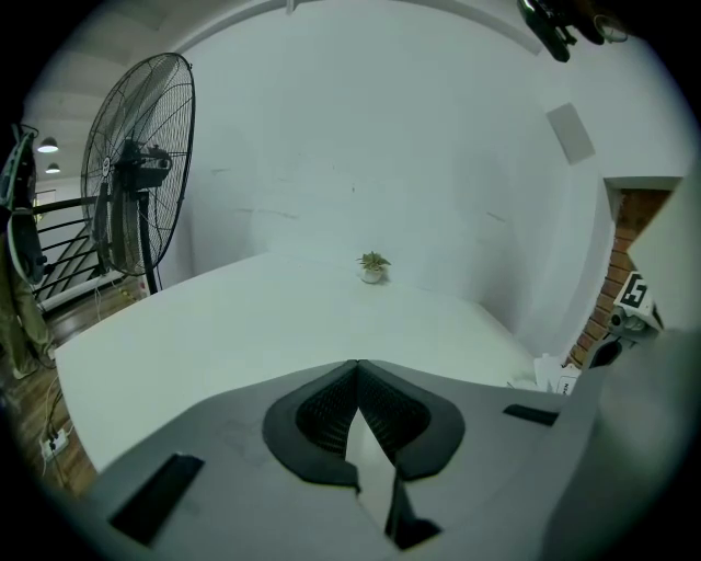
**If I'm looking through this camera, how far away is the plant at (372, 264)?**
44.2 centimeters

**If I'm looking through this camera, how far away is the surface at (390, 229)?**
47.4 centimeters

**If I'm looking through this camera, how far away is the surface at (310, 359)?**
17.6 centimeters

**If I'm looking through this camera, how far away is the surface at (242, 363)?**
14.4 centimeters

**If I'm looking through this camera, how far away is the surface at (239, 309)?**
22.5 centimeters

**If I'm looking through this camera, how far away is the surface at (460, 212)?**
43.1 centimeters

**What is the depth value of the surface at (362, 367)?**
9.6 centimeters

